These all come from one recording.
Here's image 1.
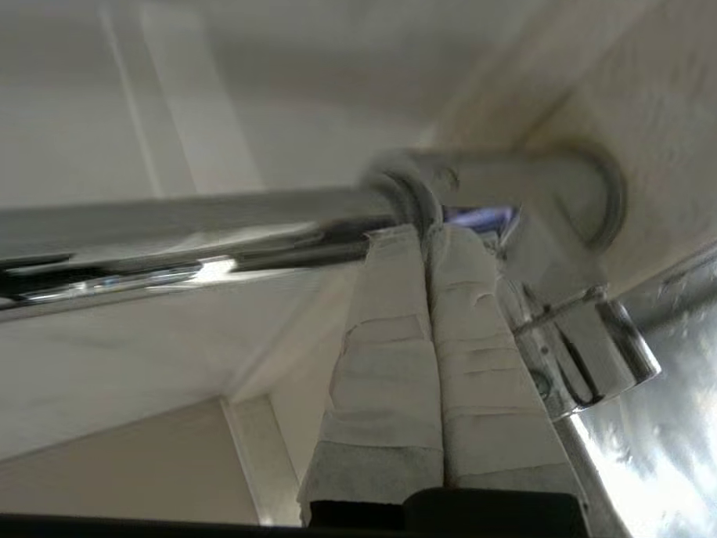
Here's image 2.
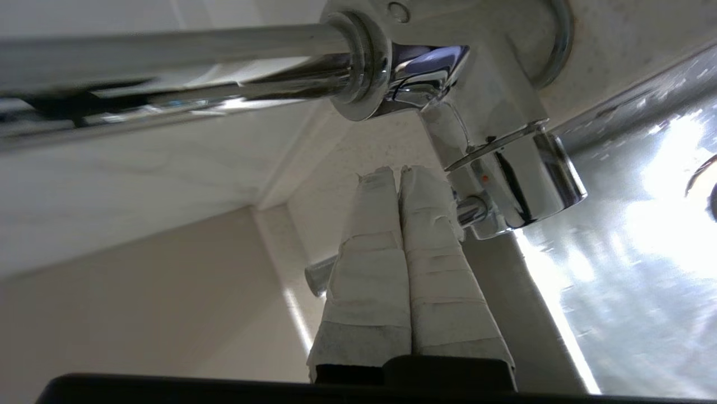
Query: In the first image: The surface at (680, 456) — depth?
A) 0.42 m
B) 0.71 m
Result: A
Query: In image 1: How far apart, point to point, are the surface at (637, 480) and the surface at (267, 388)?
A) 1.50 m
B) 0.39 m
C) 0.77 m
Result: B
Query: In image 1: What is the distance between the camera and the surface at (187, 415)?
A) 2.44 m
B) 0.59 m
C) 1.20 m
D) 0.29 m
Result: B
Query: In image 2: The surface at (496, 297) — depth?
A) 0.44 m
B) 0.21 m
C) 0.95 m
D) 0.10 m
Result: A
